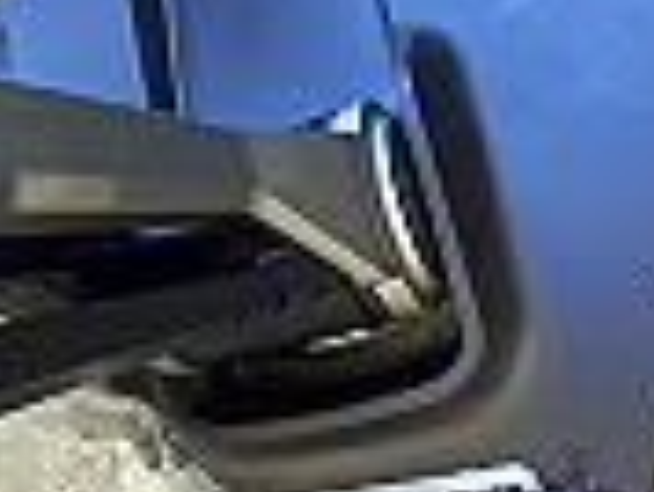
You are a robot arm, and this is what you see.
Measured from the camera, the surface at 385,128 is 35.5 cm away.
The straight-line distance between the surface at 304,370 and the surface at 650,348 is 19.2 cm.
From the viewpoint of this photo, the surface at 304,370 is 39.6 cm away.
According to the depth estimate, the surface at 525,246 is 38.3 cm from the camera.
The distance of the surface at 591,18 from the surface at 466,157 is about 10.9 cm.
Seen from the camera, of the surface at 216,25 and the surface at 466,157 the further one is the surface at 216,25.
